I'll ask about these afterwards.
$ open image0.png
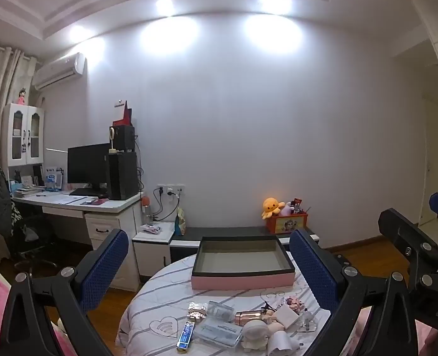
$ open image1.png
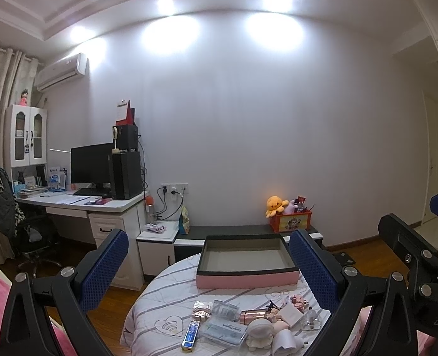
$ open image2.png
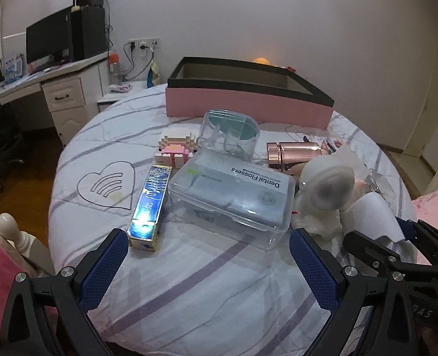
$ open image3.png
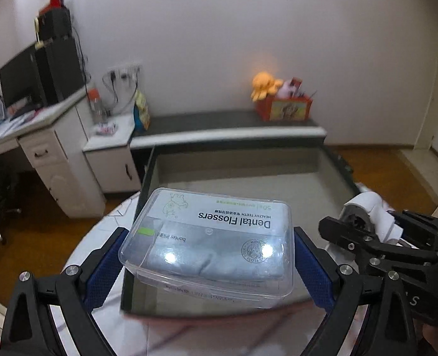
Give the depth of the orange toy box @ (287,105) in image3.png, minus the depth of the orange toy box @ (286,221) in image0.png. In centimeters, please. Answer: -41
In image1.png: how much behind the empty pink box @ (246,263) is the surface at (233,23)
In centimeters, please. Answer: 90
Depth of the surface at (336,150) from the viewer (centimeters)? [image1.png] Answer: 160
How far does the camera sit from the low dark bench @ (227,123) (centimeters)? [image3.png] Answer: 110
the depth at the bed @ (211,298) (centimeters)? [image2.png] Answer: 10
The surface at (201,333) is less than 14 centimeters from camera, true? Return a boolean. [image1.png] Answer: False
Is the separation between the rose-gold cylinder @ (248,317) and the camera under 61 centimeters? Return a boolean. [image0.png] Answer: True
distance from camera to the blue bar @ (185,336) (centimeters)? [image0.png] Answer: 28
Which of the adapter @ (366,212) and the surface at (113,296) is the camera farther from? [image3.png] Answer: surface at (113,296)
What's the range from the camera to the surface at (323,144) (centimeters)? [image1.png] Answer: 160
